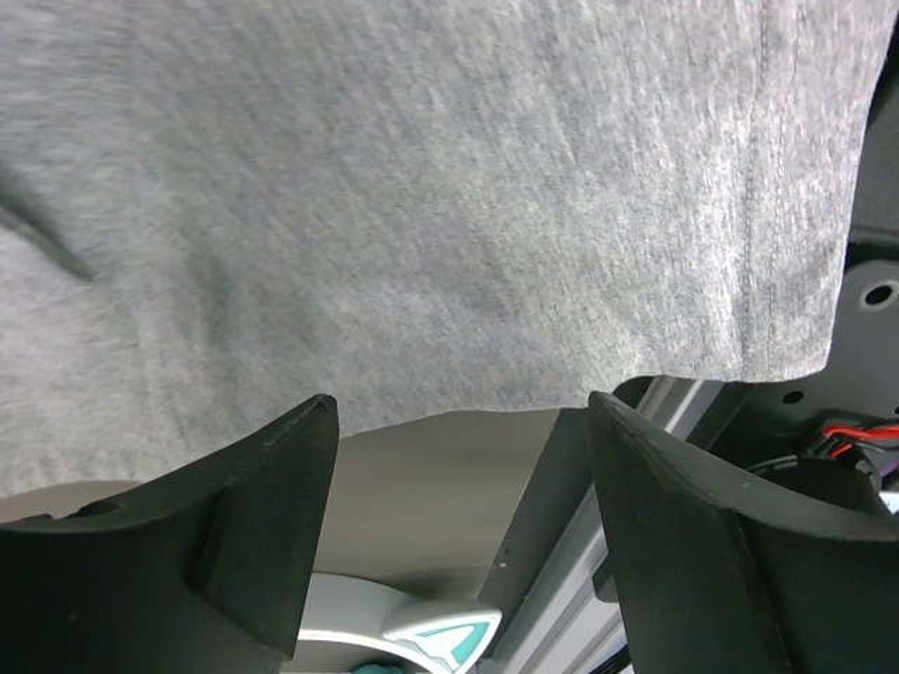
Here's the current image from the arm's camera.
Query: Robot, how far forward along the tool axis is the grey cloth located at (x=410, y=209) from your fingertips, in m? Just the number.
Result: 0.024
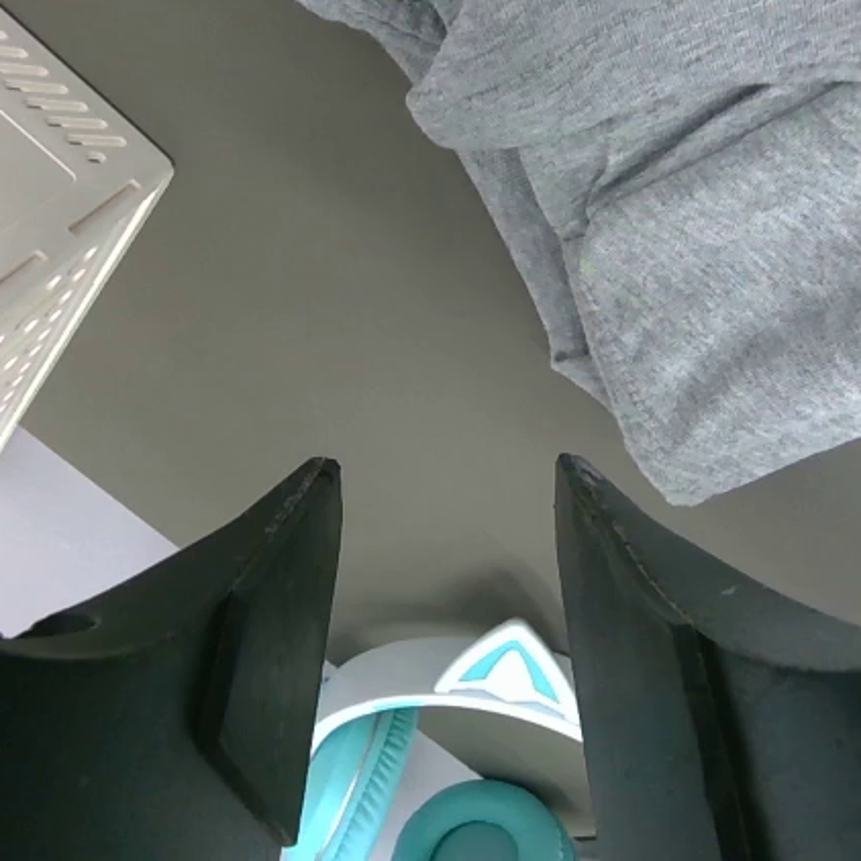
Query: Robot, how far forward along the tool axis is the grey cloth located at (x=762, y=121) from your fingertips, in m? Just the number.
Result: 0.048
